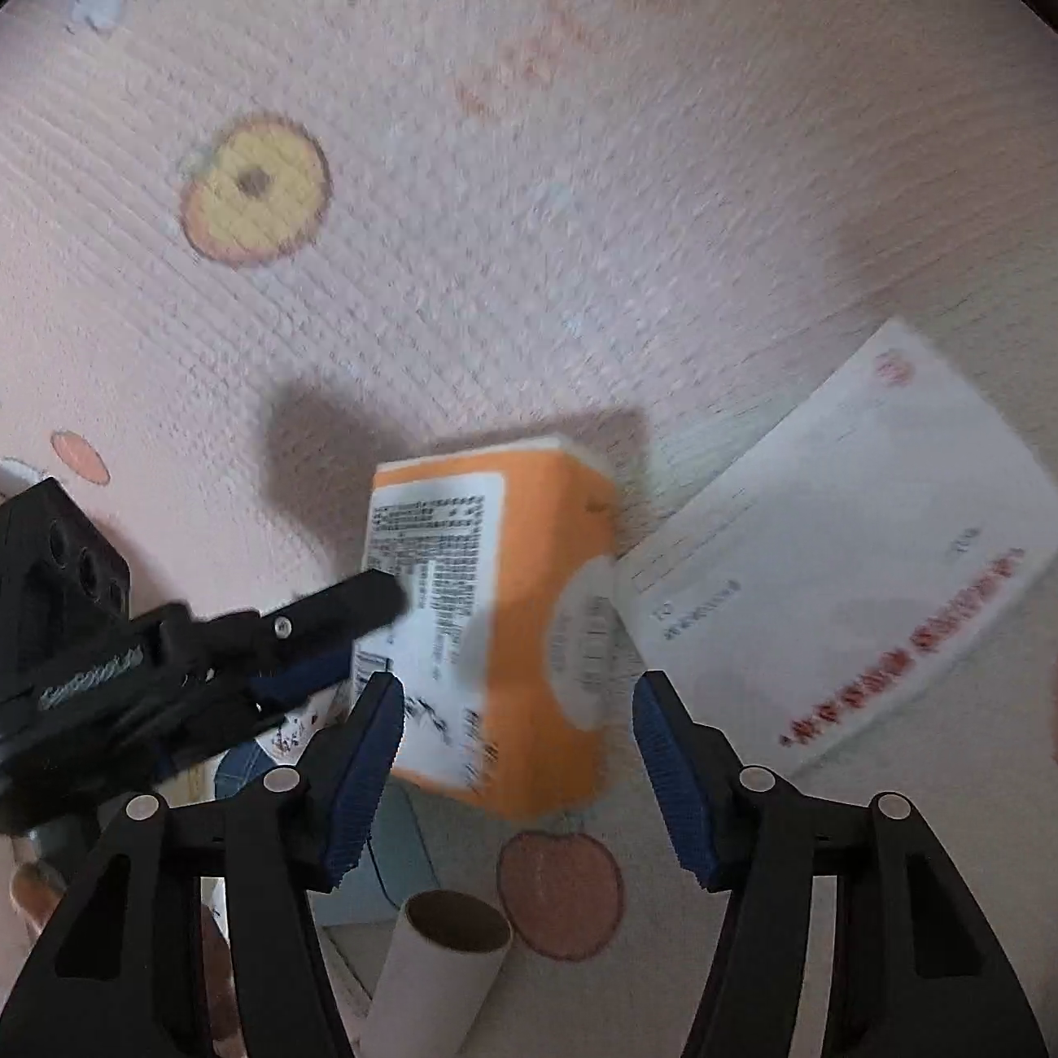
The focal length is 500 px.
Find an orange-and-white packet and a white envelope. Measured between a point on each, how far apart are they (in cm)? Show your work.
Orange-and-white packet: at (500, 541), depth ≈ 14.7 cm
White envelope: at (829, 574), depth ≈ 13.1 cm
Offset across the image ≈ 10.0 cm
Depth offset = 14.7 − 13.1 = 1.6 cm
Total distance = √(offset across the image² + depth offset²) = √(10.0² + 1.6²) = 10.1 cm
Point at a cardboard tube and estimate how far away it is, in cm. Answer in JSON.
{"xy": [450, 942], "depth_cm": 15.2}
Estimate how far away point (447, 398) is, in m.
0.205
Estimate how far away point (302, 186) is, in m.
0.142
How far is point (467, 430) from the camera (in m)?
0.215
